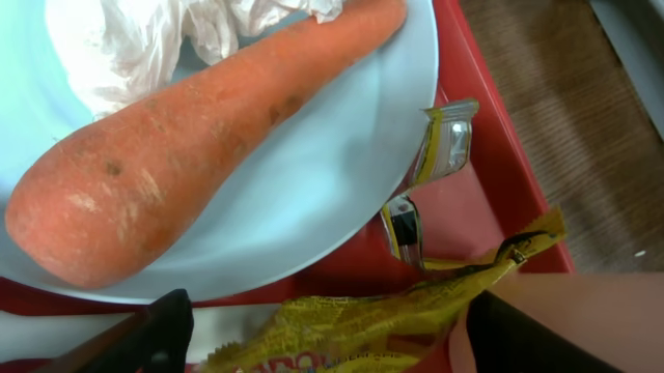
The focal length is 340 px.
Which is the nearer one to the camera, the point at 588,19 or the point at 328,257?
the point at 328,257

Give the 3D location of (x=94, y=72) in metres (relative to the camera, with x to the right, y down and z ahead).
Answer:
(-0.067, -0.033, 0.095)

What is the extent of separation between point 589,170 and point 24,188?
0.23 meters

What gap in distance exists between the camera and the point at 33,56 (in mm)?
111

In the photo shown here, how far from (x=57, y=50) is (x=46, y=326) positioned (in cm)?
8.2

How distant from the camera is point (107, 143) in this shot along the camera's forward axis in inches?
3.20

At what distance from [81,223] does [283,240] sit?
6.2 centimetres

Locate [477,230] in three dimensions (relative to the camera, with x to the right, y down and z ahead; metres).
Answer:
(0.067, 0.020, 0.154)

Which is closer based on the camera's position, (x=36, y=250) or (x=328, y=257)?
(x=36, y=250)

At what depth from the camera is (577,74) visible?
187 millimetres

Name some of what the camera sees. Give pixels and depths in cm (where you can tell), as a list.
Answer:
- red tray [467, 207]: 15.4 cm
- pale blue plate [311, 197]: 13.0 cm
- yellow wrapper [363, 316]
- carrot [187, 145]: 8.9 cm

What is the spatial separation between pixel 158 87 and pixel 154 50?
11mm

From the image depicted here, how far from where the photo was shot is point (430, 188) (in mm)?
150

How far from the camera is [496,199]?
15.6cm

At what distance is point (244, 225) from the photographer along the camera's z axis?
0.399 feet

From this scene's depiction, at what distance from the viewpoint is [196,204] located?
0.09m

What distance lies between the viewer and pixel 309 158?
0.435 feet

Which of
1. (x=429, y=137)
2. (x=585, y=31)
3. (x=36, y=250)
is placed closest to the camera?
(x=36, y=250)
